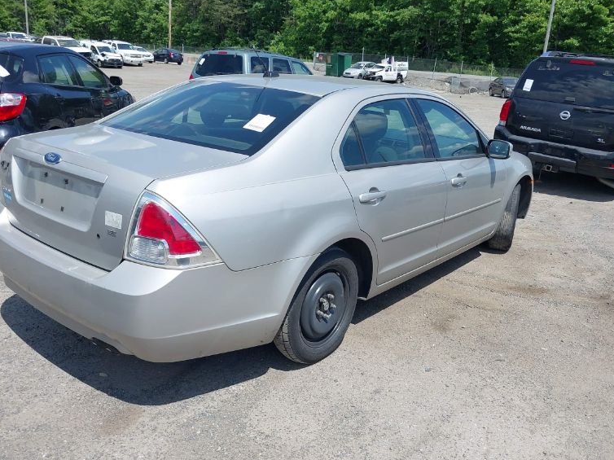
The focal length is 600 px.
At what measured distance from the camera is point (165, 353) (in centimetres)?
295

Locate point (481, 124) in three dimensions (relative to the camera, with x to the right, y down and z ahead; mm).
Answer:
(5337, -3233, 18291)

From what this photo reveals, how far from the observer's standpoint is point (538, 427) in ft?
10.7

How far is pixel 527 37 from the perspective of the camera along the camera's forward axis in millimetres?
48781

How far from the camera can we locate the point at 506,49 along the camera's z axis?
53.2 meters

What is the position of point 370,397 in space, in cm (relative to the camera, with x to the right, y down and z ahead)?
(36, 96, 343)

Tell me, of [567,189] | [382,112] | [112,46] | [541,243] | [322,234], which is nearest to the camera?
[322,234]

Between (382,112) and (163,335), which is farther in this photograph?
(382,112)

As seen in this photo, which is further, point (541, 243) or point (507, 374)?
point (541, 243)

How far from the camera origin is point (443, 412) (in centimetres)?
334

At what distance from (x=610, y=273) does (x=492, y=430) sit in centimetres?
336

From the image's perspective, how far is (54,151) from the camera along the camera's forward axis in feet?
10.9

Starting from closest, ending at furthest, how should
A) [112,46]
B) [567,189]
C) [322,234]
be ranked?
[322,234] → [567,189] → [112,46]

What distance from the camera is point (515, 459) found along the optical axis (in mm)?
2979

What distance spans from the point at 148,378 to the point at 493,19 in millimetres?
53687

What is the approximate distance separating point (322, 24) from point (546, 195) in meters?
57.3

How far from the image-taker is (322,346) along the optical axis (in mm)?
3723

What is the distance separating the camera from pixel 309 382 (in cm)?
356

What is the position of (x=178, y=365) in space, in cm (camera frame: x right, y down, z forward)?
(-77, 82, 365)

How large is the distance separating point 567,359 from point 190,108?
10.0ft

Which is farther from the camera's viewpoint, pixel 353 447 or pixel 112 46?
pixel 112 46

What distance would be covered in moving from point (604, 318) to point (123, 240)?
12.5 ft

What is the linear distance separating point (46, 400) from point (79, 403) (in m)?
0.18
